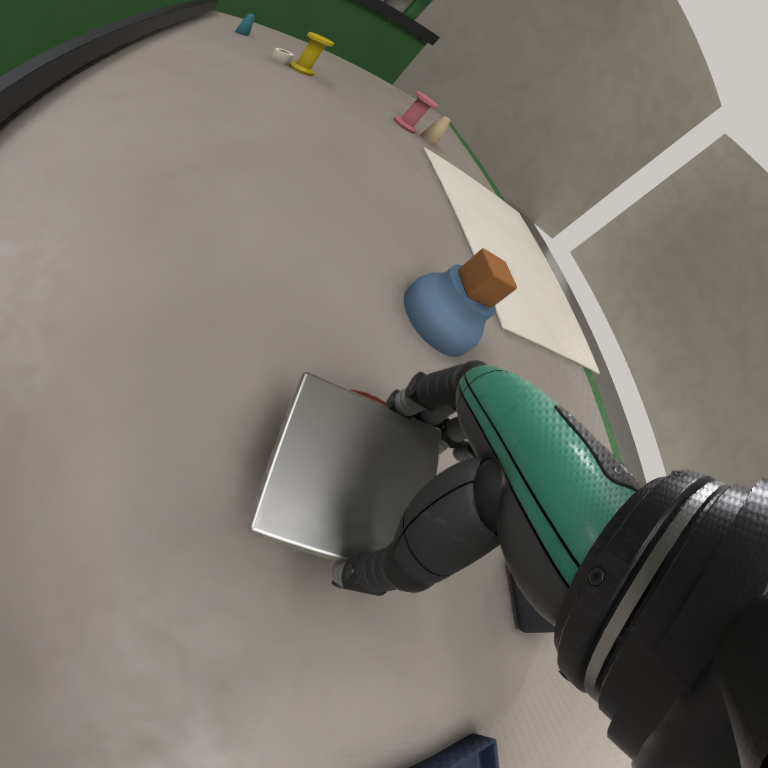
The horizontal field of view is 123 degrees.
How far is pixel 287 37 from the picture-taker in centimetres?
75.8

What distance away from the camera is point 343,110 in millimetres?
589

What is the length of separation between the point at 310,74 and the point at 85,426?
883 mm

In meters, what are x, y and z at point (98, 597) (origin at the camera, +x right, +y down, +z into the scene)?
(-0.149, 0.111, 0.121)

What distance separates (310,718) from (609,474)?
219 mm

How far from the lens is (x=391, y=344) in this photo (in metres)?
0.336

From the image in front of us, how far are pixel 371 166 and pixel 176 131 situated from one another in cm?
31.3

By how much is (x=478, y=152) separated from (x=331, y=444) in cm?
489.9

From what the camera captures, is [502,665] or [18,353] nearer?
[18,353]

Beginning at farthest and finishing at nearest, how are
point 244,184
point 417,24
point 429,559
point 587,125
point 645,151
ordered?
point 645,151 > point 587,125 > point 417,24 > point 244,184 > point 429,559

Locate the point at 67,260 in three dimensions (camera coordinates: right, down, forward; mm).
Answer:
(-232, -90, 178)

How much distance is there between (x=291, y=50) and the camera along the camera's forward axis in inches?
26.83

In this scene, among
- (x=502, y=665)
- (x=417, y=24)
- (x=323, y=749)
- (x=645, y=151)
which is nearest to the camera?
(x=323, y=749)

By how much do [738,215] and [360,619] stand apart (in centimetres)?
673.9

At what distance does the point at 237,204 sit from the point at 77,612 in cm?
35.2

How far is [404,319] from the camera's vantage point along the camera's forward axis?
36.5 cm

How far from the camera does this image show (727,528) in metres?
0.037

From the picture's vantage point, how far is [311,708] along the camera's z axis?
0.151 meters

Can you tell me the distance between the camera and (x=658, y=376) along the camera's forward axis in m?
4.303

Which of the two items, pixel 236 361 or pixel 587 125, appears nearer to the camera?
pixel 236 361

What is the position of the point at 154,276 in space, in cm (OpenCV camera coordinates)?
(-17.1, -8.0, 22.1)

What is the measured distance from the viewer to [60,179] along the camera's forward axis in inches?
7.44

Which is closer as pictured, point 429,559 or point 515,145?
point 429,559
